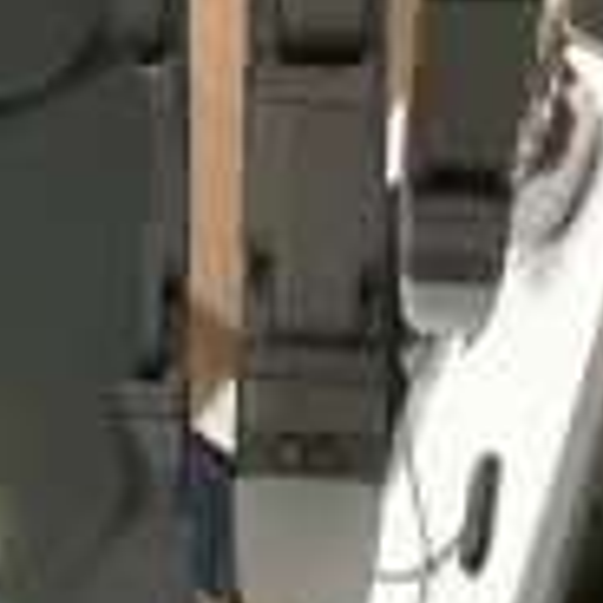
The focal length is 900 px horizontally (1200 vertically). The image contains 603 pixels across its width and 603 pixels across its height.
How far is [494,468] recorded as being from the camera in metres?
0.605

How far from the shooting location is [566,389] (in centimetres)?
55.4

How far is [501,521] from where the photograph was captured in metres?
0.574

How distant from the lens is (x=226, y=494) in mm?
830

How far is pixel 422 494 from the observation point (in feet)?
2.413

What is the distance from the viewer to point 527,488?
1.819 ft

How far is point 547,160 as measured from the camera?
64.5 centimetres
